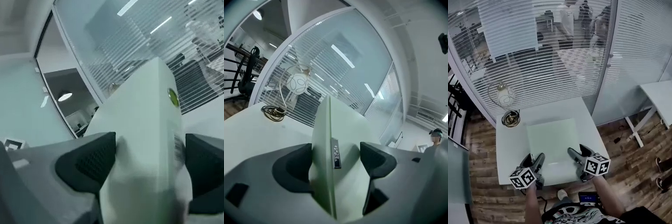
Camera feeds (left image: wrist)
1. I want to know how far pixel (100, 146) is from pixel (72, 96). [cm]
376.9 cm
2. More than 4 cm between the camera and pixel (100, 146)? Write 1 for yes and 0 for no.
1
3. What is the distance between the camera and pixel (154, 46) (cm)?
45.9 cm
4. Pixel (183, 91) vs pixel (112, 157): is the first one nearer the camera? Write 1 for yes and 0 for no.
0
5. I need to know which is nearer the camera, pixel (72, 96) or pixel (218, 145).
pixel (218, 145)
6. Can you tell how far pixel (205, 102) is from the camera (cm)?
42.5 cm
